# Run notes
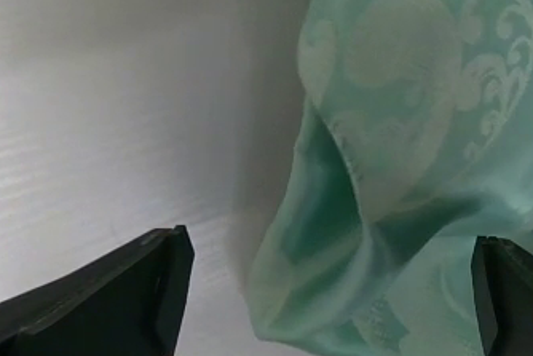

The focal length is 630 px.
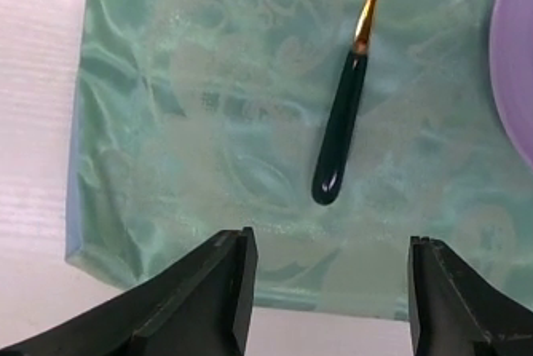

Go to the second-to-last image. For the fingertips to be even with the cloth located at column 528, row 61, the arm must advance 4 cm.
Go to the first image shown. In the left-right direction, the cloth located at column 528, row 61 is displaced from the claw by 5 cm to the right.
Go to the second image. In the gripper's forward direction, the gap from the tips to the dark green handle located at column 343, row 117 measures 15 cm.
